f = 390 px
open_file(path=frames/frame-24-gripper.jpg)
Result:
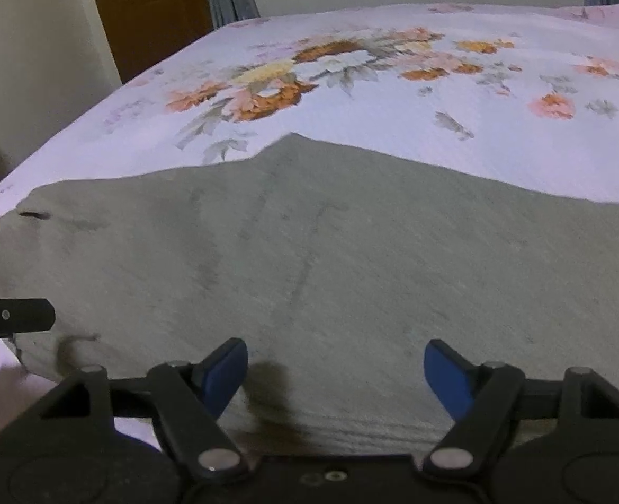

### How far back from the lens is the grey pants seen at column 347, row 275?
8.8 inches

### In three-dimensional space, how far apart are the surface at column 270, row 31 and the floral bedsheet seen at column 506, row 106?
30.6 inches

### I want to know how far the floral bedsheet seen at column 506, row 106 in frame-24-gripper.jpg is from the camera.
14.5 inches

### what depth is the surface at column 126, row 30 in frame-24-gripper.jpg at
78.3 inches

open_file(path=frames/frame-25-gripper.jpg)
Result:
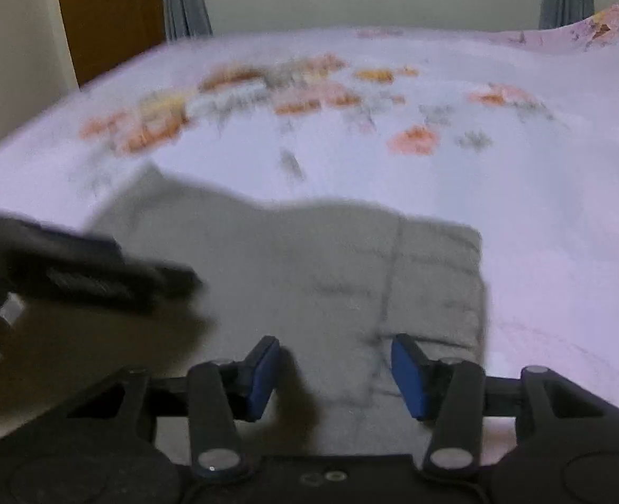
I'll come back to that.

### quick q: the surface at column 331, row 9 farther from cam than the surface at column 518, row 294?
yes

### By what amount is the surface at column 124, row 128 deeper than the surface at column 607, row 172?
9.3 inches

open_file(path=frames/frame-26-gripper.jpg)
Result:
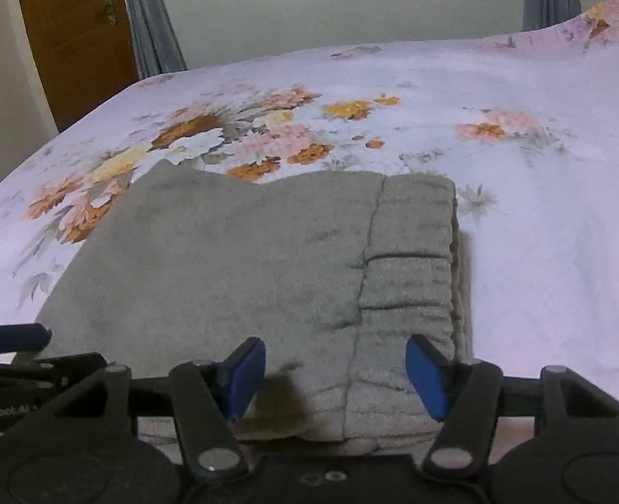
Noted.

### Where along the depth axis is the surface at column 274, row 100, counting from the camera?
24.7 inches

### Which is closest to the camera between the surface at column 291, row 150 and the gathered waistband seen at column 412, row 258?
the gathered waistband seen at column 412, row 258

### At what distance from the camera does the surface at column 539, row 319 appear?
8.1 inches

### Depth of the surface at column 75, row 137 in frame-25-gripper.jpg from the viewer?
22.7 inches

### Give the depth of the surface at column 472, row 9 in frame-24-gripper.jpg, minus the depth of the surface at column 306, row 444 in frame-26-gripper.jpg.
27.8 inches

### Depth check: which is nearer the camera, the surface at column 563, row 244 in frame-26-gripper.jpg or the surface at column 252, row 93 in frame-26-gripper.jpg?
the surface at column 563, row 244 in frame-26-gripper.jpg

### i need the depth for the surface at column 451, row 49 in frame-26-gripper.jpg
30.3 inches

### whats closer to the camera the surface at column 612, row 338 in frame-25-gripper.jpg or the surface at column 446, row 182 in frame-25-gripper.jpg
the surface at column 612, row 338 in frame-25-gripper.jpg

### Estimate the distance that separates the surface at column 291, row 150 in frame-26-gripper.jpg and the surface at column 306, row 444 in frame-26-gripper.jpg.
14.1 inches

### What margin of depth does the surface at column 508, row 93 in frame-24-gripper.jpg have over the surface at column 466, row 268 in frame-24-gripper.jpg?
7.1 inches

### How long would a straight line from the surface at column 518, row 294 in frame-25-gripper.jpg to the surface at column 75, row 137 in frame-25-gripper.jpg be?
26.9 inches

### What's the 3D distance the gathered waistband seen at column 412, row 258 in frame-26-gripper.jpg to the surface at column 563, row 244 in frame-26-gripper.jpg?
5.7 inches

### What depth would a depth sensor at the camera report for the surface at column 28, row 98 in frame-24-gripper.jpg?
66.3 inches

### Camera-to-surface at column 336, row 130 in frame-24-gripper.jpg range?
15.3 inches

